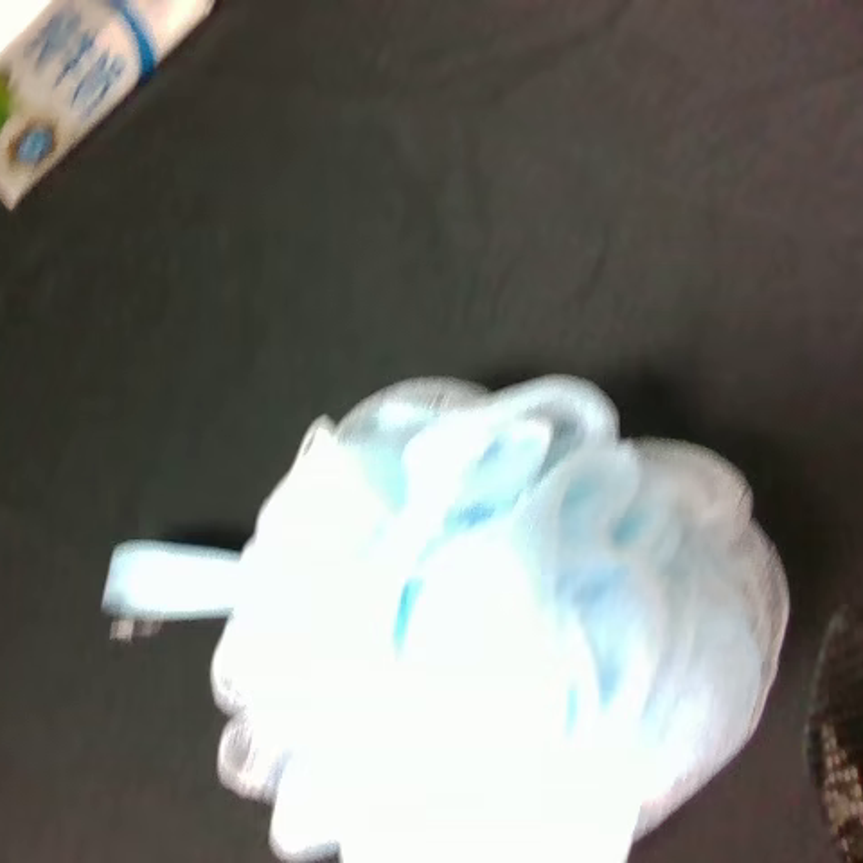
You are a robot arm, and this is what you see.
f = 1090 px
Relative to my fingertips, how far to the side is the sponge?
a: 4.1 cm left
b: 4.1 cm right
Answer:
b
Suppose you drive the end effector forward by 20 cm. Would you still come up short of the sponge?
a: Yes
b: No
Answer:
b
